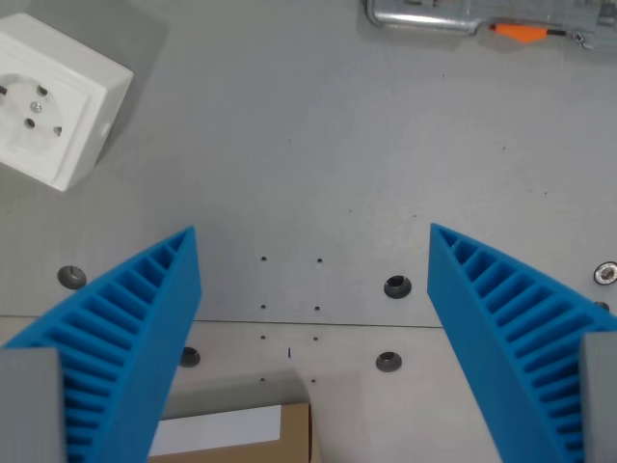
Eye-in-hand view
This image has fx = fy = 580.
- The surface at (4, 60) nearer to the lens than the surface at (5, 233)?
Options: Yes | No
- Yes
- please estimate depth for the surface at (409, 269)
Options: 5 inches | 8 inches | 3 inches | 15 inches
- 15 inches
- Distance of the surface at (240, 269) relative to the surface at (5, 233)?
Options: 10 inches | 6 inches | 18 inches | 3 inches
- 6 inches
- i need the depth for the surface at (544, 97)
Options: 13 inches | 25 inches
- 13 inches
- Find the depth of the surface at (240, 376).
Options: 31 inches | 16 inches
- 16 inches
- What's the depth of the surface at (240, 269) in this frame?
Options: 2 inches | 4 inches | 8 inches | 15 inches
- 15 inches
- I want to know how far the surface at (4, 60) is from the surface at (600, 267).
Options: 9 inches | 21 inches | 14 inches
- 14 inches
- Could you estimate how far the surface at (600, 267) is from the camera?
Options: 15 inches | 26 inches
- 15 inches
